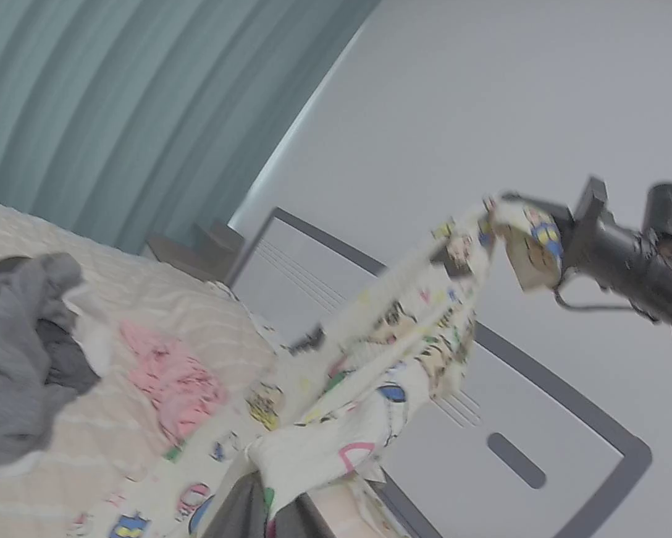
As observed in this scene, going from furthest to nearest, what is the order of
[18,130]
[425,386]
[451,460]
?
1. [18,130]
2. [451,460]
3. [425,386]

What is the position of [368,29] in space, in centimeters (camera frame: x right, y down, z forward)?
(23.1, -132.2, 159.4)

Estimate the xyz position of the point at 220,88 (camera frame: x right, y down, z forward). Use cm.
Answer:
(-49.8, -85.7, 134.1)

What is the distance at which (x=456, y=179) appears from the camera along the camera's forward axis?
97.0cm

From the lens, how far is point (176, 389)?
46.5cm

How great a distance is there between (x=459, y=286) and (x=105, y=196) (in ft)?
4.79

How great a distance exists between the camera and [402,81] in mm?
1285

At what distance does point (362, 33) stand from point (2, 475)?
7.099 ft

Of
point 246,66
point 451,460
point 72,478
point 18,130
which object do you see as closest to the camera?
point 72,478

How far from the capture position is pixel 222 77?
52.03 inches

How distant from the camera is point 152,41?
1.02 meters

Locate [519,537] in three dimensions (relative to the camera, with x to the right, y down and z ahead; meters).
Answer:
(0.405, 0.516, 0.485)

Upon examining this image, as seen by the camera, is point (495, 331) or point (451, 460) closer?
point (451, 460)

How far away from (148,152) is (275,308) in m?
0.89

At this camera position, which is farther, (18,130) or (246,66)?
(246,66)

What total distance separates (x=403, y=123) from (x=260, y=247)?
2.513 ft

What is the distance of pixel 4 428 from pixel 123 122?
50.93 inches

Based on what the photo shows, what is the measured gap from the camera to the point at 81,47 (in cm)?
84.7

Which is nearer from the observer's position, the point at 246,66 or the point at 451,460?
the point at 451,460

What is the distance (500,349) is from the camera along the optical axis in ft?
2.27

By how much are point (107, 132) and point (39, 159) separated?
0.30 meters

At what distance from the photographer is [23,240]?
60.7cm

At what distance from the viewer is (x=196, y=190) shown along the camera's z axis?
4.953 feet
